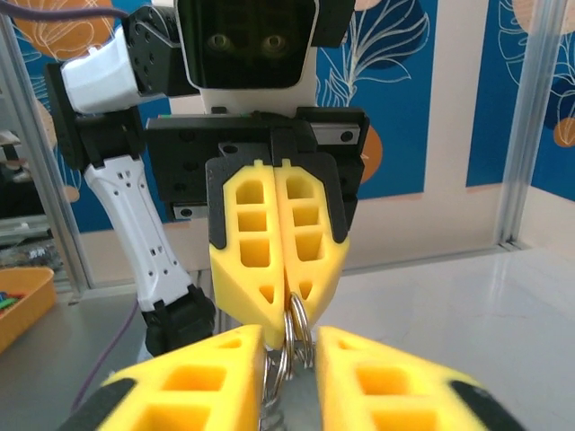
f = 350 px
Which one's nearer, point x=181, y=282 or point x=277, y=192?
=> In this photo, of point x=181, y=282 and point x=277, y=192, the one closer to the camera is point x=277, y=192.
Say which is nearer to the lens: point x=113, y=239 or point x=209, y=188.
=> Of point x=113, y=239 and point x=209, y=188, nearest the camera position is point x=209, y=188.
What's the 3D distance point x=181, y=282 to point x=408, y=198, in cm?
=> The 3D distance between point x=181, y=282 and point x=408, y=198 comes to 57.3 cm.
